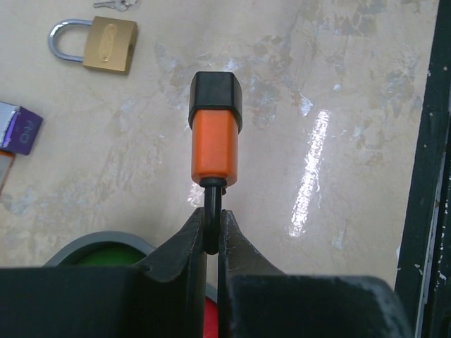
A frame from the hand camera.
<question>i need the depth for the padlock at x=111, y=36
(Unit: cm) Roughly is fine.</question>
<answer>32 centimeters</answer>
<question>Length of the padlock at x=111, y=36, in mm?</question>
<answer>103 millimeters</answer>
